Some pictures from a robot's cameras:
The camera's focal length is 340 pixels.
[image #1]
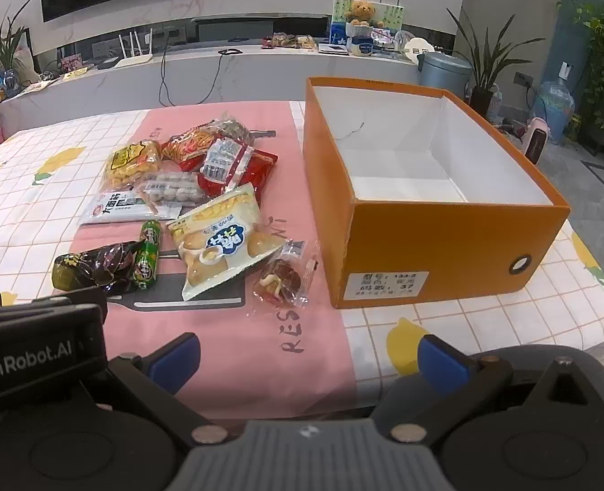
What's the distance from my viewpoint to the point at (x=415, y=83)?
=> Seen from the camera, the point at (x=415, y=83) lies at a depth of 158.9 centimetres.
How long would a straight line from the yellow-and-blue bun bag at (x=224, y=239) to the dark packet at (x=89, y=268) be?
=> Measured point to point, the yellow-and-blue bun bag at (x=224, y=239) and the dark packet at (x=89, y=268) are 14.7 centimetres apart.
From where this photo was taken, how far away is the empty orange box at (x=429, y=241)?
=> In camera coordinates, the empty orange box at (x=429, y=241) has a depth of 25.2 centimetres.
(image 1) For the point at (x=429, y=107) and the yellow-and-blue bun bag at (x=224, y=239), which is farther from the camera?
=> Comparing how far the point at (x=429, y=107) and the yellow-and-blue bun bag at (x=224, y=239) are from the camera, the farther is the point at (x=429, y=107).
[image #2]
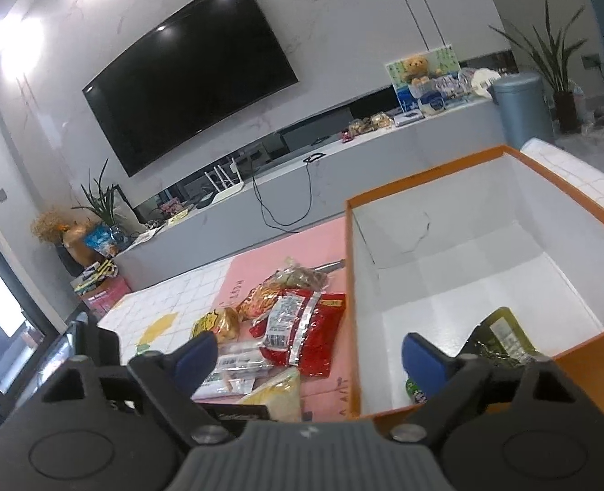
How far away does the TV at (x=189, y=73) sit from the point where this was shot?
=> The image puts the TV at (x=189, y=73) at a depth of 166.9 centimetres.
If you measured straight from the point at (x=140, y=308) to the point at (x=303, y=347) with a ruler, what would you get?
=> From the point at (x=140, y=308) to the point at (x=303, y=347) it is 59.9 centimetres.
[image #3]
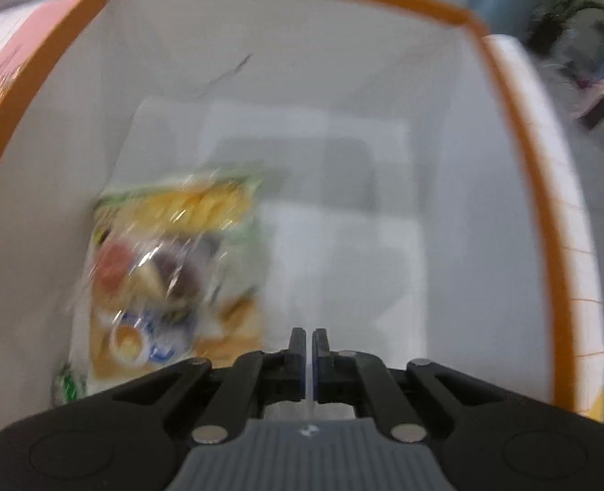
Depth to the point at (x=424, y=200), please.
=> From the lens, the point at (x=424, y=200) is about 22.0 centimetres away.
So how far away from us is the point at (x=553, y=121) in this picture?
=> From the viewpoint of this photo, the point at (x=553, y=121) is 29.8 centimetres away.
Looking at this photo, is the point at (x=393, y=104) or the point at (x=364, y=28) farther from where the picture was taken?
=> Of the point at (x=393, y=104) and the point at (x=364, y=28), the camera is farther from the point at (x=393, y=104).
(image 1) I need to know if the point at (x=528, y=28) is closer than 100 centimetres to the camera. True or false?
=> False.
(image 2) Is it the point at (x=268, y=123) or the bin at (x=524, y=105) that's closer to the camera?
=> Between the point at (x=268, y=123) and the bin at (x=524, y=105), the lens is nearest to the bin at (x=524, y=105).
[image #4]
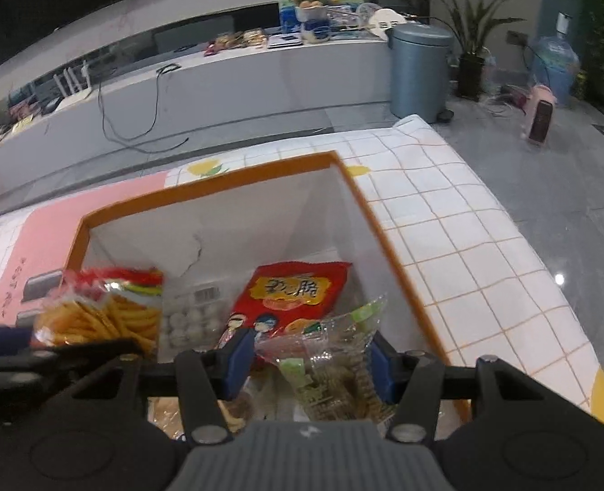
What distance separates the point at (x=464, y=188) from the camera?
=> The point at (x=464, y=188) sits 38.0 centimetres from the camera.
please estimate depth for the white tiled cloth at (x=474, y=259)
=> The white tiled cloth at (x=474, y=259) lies at roughly 30.4 centimetres from the camera.
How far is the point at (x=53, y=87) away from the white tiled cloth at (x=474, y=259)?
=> The distance from the point at (x=53, y=87) to the white tiled cloth at (x=474, y=259) is 195.3 centimetres.
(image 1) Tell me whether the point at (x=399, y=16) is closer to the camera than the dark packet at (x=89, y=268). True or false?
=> False.
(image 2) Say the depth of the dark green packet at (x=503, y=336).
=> Seen from the camera, the dark green packet at (x=503, y=336) lies at a depth of 24.7 centimetres.
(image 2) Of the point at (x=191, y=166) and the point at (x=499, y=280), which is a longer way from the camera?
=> As for the point at (x=191, y=166) and the point at (x=499, y=280), the farther away is the point at (x=191, y=166).
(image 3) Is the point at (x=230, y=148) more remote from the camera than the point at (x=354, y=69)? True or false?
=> True.
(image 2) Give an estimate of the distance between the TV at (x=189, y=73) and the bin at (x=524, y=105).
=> A string stretched from the TV at (x=189, y=73) to the bin at (x=524, y=105) would measure 172.4 centimetres.
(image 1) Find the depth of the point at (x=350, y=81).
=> Relative to the camera, the point at (x=350, y=81) sits at a depth of 45.0 centimetres.
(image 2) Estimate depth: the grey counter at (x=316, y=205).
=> The grey counter at (x=316, y=205) appears at a camera distance of 177.1 centimetres.
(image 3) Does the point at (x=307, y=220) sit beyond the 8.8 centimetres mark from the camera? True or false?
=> True.
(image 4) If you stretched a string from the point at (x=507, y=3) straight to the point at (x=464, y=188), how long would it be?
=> The estimated distance from the point at (x=464, y=188) to the point at (x=507, y=3) is 194.2 centimetres.
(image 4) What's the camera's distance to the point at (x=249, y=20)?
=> The camera sees the point at (x=249, y=20) at a depth of 134.8 centimetres.
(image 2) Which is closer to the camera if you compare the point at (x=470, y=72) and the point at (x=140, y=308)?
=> In the comparison between the point at (x=470, y=72) and the point at (x=140, y=308), the closer to the camera is the point at (x=140, y=308).
